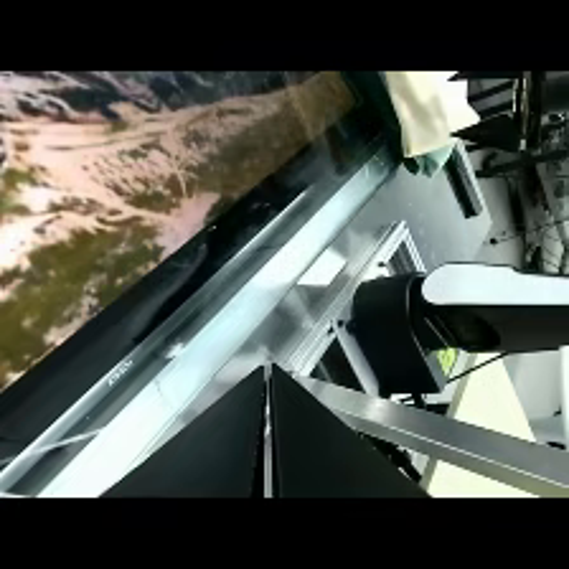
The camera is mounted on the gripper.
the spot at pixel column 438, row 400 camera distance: 0.819 m
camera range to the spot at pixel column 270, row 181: 0.657 m
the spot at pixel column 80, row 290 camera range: 0.459 m
